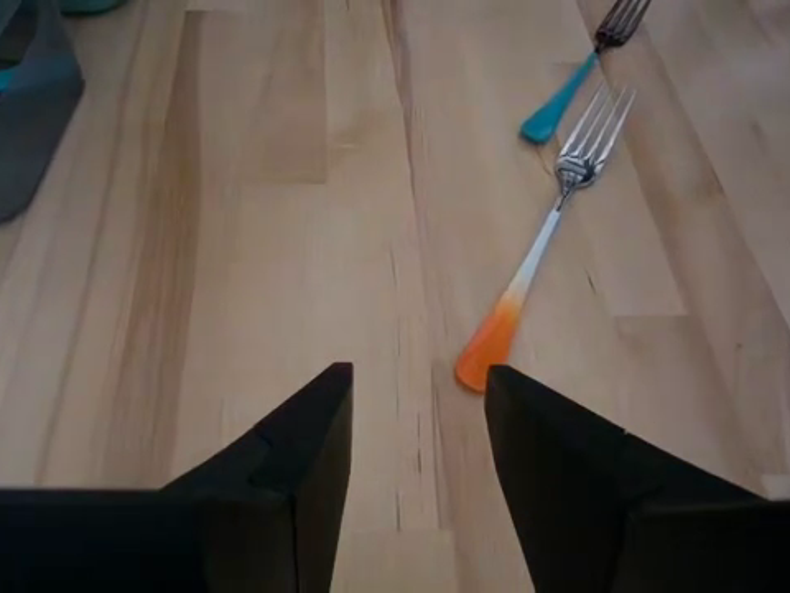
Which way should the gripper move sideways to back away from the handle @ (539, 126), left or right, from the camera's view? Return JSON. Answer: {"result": "left"}
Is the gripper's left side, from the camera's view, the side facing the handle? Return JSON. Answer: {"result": "no"}
